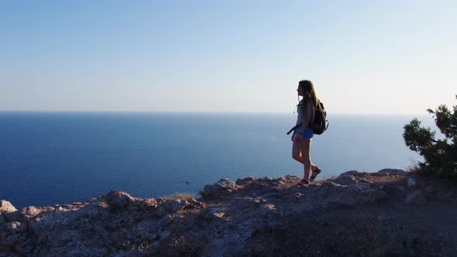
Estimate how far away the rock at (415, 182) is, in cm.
617.2
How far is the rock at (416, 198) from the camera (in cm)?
546.1
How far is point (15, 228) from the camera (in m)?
5.336
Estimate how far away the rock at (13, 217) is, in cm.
565.6
